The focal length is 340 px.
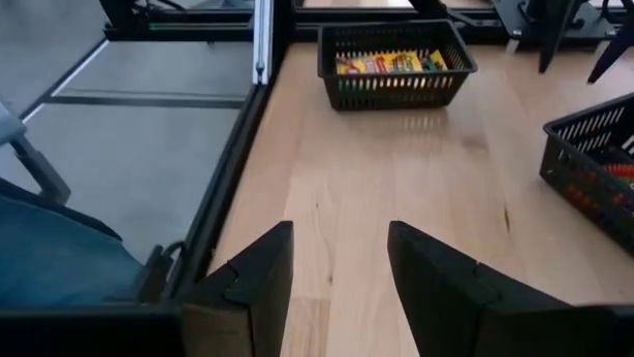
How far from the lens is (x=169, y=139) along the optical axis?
157.3cm

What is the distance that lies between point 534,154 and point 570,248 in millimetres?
100

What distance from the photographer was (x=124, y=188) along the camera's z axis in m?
1.384

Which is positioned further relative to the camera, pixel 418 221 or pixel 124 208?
pixel 124 208

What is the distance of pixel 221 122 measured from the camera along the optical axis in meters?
1.639

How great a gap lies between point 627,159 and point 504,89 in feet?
0.445

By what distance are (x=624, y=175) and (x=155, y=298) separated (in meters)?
0.358

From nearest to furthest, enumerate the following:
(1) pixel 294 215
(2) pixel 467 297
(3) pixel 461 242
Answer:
1. (2) pixel 467 297
2. (3) pixel 461 242
3. (1) pixel 294 215

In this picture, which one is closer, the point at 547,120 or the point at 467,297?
the point at 467,297

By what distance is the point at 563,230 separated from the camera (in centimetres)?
26.5

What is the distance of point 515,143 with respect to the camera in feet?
1.082

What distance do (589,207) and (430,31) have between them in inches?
10.08

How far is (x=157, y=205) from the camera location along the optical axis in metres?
1.314

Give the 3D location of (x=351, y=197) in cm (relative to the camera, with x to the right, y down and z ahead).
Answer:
(3.0, 1.7, 29.8)

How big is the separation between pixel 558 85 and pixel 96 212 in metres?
1.496

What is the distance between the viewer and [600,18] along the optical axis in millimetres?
434

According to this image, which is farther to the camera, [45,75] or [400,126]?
[45,75]

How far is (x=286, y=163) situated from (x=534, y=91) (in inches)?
11.61

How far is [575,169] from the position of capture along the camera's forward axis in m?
0.255

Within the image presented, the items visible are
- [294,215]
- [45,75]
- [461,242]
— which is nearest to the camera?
[461,242]

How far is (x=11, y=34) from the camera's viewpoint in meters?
2.467

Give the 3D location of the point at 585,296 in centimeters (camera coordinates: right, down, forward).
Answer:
(18.5, 8.1, 23.1)

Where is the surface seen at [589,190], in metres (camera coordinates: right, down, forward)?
(0.205, 0.009, 0.253)
